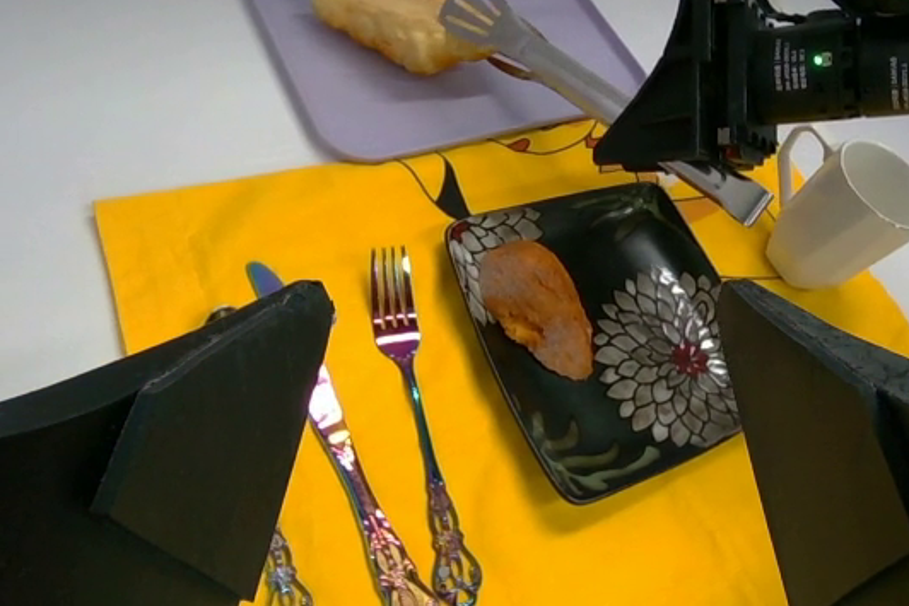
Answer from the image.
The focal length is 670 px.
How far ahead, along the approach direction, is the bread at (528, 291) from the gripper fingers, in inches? 5.8 in
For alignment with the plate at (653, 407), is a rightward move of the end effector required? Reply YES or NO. YES
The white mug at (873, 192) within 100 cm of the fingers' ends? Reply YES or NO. YES
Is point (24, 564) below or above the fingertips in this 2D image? below
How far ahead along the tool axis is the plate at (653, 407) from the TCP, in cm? 9.4 cm
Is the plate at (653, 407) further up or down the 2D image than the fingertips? down
